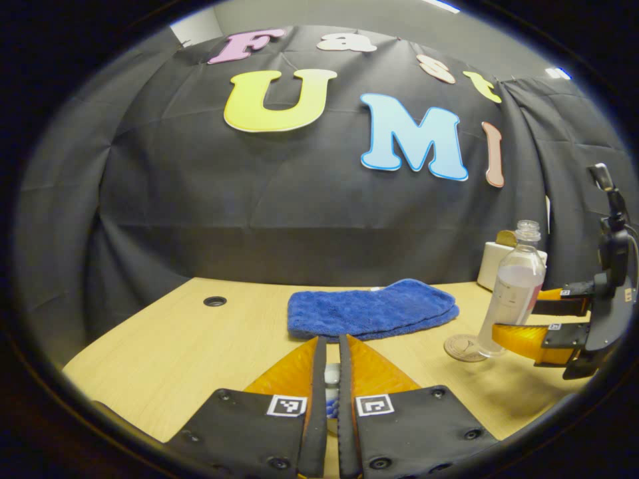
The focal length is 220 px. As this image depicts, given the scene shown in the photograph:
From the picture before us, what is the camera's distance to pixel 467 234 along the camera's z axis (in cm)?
58.6

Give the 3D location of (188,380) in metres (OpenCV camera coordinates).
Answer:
(-0.184, 0.214, 0.186)

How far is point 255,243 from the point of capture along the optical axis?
1.890ft

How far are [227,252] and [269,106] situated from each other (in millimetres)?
509

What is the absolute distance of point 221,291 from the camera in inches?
20.93

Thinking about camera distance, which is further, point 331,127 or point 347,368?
point 331,127

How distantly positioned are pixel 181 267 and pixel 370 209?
616 millimetres

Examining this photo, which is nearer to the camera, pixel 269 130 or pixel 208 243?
pixel 269 130

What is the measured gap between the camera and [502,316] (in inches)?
5.70

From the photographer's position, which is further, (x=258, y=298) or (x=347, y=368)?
(x=258, y=298)

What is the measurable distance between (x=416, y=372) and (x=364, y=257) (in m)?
0.404

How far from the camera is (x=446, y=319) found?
365mm

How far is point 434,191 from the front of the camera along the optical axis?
0.574m

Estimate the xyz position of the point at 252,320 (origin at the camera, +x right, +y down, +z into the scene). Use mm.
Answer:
(-140, 188, 396)

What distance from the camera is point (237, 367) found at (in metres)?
0.242

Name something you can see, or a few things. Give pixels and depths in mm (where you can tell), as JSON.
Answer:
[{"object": "coaster", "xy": [462, 348], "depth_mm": 259}, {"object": "wooden tabletop", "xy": [184, 359], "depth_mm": 229}, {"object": "bottle", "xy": [513, 293]}, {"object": "small white lid", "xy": [331, 376], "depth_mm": 86}, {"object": "folded blue towel", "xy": [370, 309], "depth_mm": 394}]

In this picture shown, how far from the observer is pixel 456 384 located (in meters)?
0.180

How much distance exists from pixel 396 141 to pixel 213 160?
0.538m
